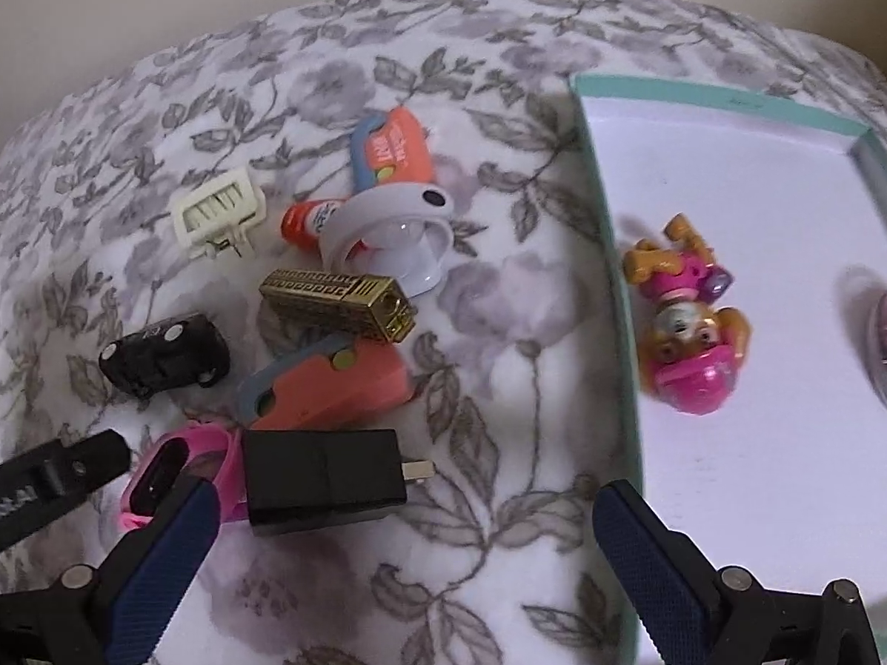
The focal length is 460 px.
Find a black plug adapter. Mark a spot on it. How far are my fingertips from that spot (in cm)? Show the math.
Where the fingertips would meet: at (406, 473), depth ≈ 12.9 cm
Black plug adapter: at (305, 479), depth ≈ 13.2 cm
Forward = object depth - fingertip depth = 13.2 - 12.9 = 0.3 cm
Right of the fingertips ≈ -3.0 cm
Down from the fingertips ≈ 0.3 cm
Total distance = √(forward² + right² + down²) = √(0.3² + (-3.0)² + 0.3²) = 3.0 cm
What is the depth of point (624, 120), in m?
0.213
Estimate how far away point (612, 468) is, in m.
0.153
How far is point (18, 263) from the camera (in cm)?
31.2
